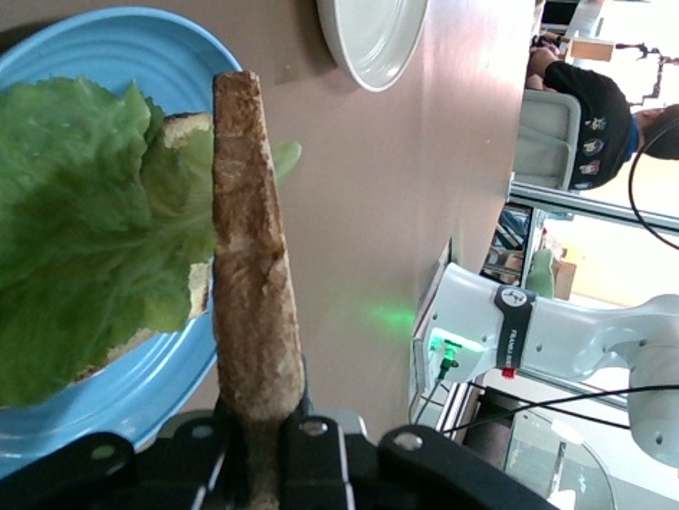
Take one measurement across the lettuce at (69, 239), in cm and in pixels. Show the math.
Actual span ≈ 11.4 cm
Opposite edges: (69, 78), (69, 385)
Apparent span = 385 − 78 = 307 px
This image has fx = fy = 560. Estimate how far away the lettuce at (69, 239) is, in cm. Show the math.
Depth = focal length × actual span / apparent span = 560 × 11.4 / 307 = 20.8 cm
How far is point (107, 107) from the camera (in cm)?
21.4
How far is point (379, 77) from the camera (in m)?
0.461
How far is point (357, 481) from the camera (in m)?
0.107
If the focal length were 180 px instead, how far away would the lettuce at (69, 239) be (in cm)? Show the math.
Depth = focal length × actual span / apparent span = 180 × 11.4 / 307 = 6.7 cm
